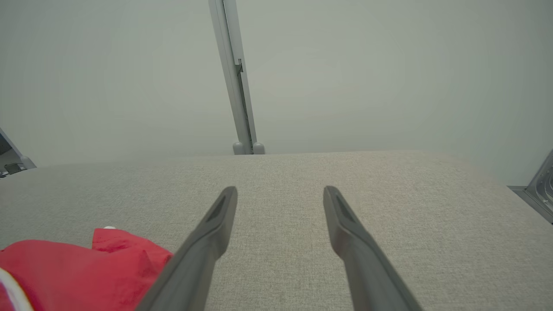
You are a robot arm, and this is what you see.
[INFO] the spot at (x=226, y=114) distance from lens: 70.7 centimeters.
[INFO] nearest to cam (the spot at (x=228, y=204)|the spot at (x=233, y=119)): The spot at (x=228, y=204).
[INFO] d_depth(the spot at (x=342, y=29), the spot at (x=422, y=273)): 33.0 centimeters.
